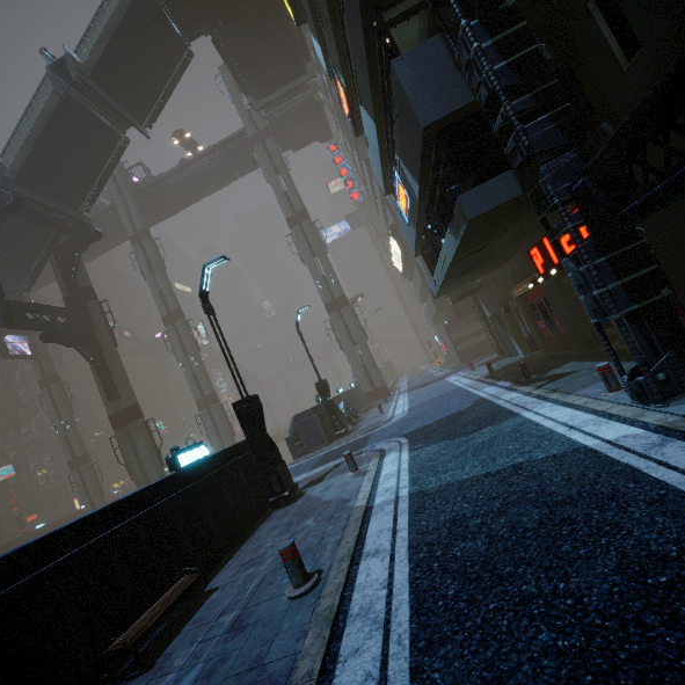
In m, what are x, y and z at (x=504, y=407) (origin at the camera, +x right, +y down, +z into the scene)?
(4.26, 1.71, 9.58)

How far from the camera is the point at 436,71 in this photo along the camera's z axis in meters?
7.15

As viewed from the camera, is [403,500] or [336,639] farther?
[403,500]

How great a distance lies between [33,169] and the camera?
864 inches

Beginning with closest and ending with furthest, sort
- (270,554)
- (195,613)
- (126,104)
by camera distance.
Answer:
(195,613), (270,554), (126,104)

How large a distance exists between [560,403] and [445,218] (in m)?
5.36

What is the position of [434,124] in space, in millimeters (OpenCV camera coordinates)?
(1767, -4169, 7201)

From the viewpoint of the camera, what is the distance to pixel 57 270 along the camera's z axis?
2694cm

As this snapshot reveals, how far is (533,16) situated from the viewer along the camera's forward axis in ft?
22.6

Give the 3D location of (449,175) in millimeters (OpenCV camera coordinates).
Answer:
(2308, -3583, 8048)

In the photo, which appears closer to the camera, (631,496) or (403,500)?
(631,496)

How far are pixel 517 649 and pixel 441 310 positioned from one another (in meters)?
31.6

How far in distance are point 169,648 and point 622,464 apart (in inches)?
242

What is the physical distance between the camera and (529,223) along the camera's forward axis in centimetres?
935

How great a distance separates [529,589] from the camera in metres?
3.00

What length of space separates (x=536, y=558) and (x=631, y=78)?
7.34 m

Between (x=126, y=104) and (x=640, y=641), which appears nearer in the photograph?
(x=640, y=641)

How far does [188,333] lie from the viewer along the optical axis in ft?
121

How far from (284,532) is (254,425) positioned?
123 inches

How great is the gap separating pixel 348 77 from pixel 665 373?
13.4 m

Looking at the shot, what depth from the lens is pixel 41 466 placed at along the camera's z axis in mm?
61403

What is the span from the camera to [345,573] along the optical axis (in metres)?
4.61

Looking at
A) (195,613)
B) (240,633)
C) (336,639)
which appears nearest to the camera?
(336,639)
